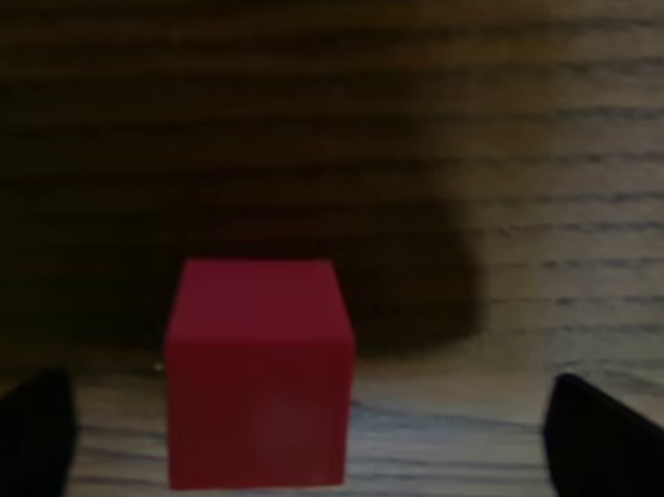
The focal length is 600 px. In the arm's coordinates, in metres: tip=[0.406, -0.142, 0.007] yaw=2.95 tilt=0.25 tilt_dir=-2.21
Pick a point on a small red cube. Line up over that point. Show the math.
Small red cube: at (261, 377)
Spot straight below the gripper: (303, 408)
Error right in the picture ≈ -0.007 m
Error up in the picture ≈ 0.015 m
Picture right, in the arm's axes = (cos(yaw), sin(yaw)) = (cos(2.95), sin(2.95)) = (-0.982, 0.190)
Picture up, in the arm's axes = (-sin(yaw), cos(yaw)) = (-0.190, -0.982)
Move = error right * picture right + error up * picture up = -0.007 * (-0.982, 0.190) + 0.015 * (-0.190, -0.982) = (0.004, -0.016) m
Target = tip + move = (0.406, -0.142) + (0.004, -0.016) = (0.410, -0.158) m
Length of the move = sqrt(0.004^2 + (-0.016)^2) = 0.016 m
Lined up to begin with (within 0.02 m)? 0.016 < 0.02, so yes
